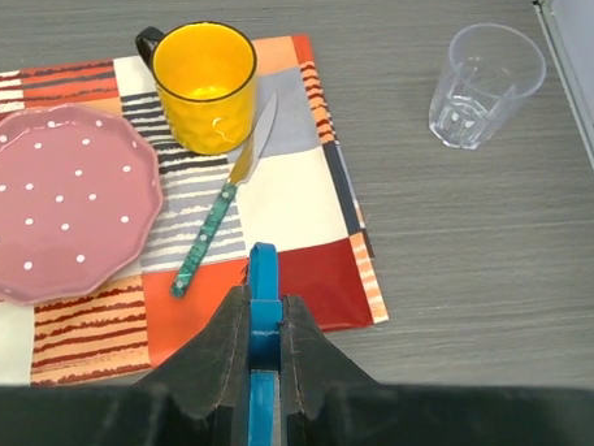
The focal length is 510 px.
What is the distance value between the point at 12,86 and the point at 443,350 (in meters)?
0.472

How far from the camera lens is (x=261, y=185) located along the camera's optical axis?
0.472 meters

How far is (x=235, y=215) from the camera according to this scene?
457mm

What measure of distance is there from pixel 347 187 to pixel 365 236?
50mm

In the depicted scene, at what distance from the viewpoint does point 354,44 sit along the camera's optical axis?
55.8 cm

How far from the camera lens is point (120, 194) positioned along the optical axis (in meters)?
0.449

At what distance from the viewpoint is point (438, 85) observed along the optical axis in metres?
0.481

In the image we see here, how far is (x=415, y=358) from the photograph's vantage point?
416mm

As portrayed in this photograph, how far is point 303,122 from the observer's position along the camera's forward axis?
50.0 centimetres

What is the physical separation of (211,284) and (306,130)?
6.96 inches

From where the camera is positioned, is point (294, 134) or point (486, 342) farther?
point (294, 134)

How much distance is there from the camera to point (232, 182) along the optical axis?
0.468 metres

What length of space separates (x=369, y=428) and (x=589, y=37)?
2.152ft

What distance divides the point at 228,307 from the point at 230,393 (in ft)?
0.163

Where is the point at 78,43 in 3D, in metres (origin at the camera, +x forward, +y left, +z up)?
(0.532, 0.231, 0.189)

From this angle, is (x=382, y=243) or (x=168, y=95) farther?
(x=382, y=243)

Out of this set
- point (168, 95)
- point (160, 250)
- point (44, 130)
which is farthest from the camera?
point (44, 130)

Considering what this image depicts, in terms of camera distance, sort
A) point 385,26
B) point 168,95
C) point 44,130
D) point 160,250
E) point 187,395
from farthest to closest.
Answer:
point 385,26 → point 44,130 → point 160,250 → point 168,95 → point 187,395

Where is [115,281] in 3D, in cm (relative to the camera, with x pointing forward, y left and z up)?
(42.0, 15.3, -4.9)

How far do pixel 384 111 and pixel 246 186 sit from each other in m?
0.165

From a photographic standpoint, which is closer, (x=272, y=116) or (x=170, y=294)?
(x=170, y=294)

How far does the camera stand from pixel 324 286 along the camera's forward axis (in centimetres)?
43.0

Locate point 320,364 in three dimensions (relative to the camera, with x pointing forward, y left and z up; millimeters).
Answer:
(90, -4, -25)
